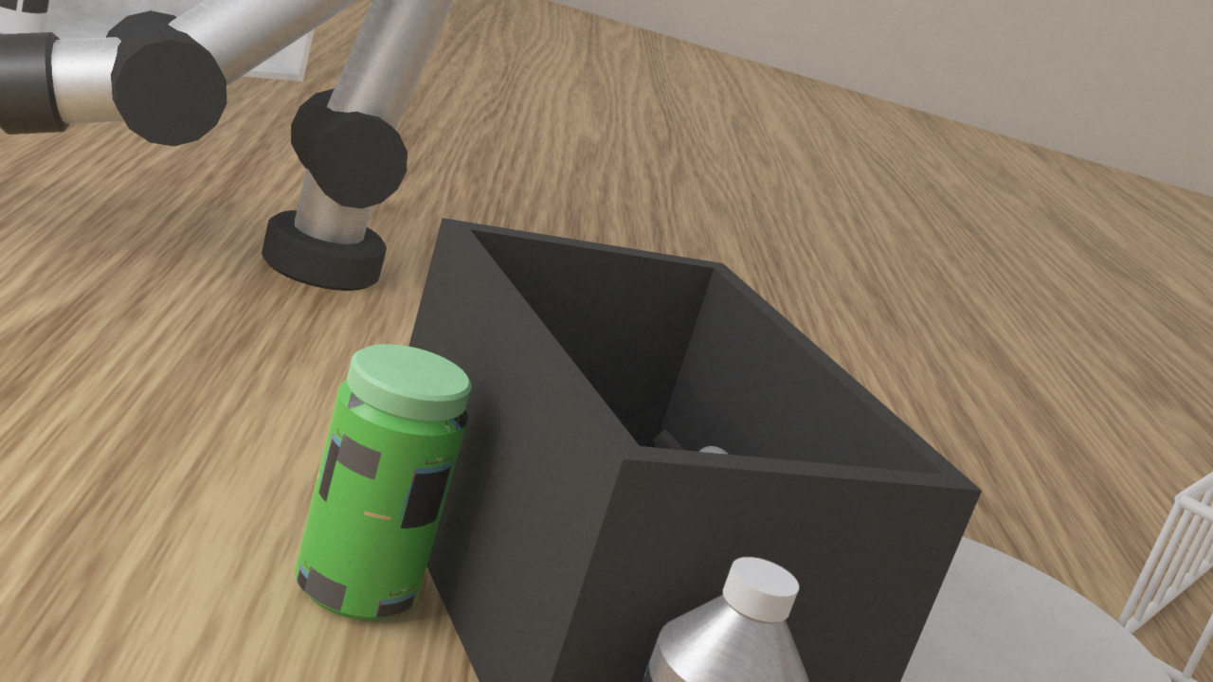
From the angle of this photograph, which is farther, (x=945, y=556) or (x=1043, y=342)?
(x=1043, y=342)

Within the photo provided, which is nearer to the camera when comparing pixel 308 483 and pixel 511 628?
pixel 511 628

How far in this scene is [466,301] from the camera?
2.646 ft

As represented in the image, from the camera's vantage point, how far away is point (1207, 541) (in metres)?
1.103

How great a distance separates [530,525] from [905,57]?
110.84 inches

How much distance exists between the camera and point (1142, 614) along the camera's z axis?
1.003 meters

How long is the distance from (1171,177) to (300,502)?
303.1 cm

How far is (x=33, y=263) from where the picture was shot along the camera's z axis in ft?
3.448

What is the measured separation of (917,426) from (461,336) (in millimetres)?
601

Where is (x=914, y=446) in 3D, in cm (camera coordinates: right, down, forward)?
(15.8, 5.4, 72.9)

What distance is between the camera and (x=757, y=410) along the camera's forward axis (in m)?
0.865

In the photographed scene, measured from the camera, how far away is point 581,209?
1.639 metres

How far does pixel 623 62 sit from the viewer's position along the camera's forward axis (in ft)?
8.940

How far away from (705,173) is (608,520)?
1433mm

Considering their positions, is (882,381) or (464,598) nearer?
(464,598)

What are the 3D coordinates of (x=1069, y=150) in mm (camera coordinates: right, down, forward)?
(1105, -456, 3381)

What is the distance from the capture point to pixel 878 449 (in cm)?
75.4
